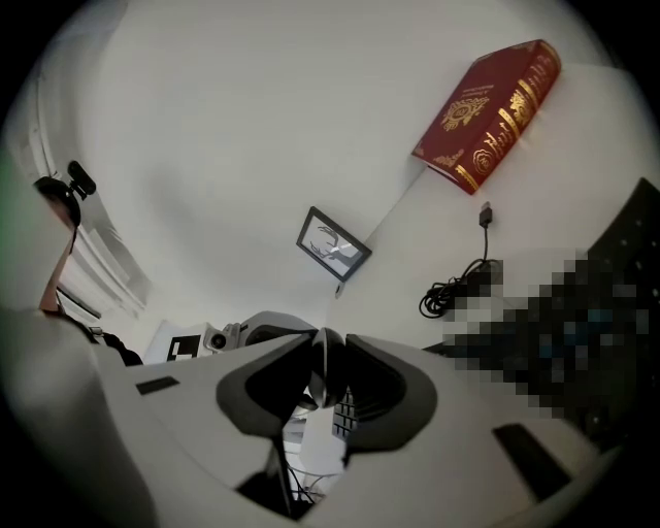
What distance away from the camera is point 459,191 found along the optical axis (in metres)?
0.182

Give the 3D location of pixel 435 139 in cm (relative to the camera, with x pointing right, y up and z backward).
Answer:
(17.4, 20.2, -19.2)

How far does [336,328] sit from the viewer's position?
409 millimetres

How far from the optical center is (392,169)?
312 mm

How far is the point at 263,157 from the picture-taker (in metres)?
0.326

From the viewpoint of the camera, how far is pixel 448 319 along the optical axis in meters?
0.141

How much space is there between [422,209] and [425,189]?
5.3 cm

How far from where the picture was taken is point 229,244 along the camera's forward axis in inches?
22.28

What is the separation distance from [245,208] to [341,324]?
1.459 feet

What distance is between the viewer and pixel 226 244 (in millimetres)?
569

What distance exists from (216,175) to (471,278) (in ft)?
1.953

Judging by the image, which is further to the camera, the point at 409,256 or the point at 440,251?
the point at 409,256

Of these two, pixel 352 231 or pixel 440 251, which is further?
pixel 352 231

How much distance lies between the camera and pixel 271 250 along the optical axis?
552 millimetres

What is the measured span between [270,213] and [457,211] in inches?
17.87

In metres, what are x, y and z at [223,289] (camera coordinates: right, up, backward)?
(-0.675, -0.179, -0.854)

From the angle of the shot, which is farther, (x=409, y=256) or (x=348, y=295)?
(x=348, y=295)
